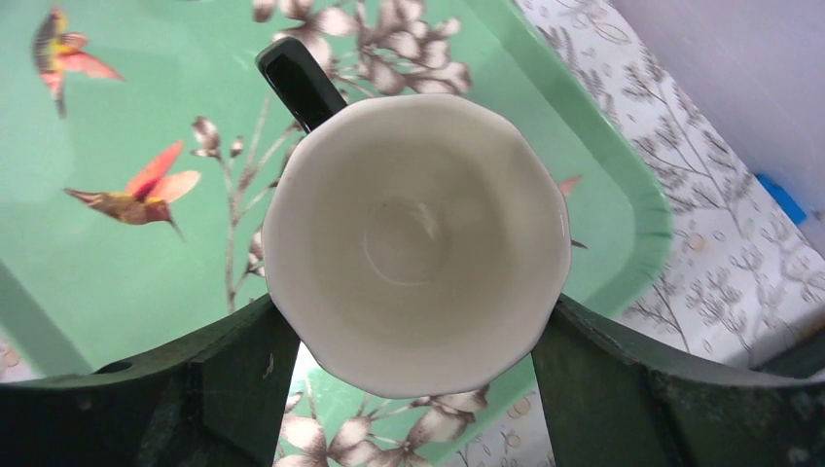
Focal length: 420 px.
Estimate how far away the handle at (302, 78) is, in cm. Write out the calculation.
True span ≈ 1.6 cm
Edges: (279, 96), (320, 66)
Apparent span = √((320 − 279)² + (96 − 66)²) = 51 px
Depth = focal length × true span / apparent span = 420 × 1.6 / 51 = 13.2 cm
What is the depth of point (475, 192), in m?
0.122
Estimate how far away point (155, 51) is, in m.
0.226
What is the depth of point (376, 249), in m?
0.134
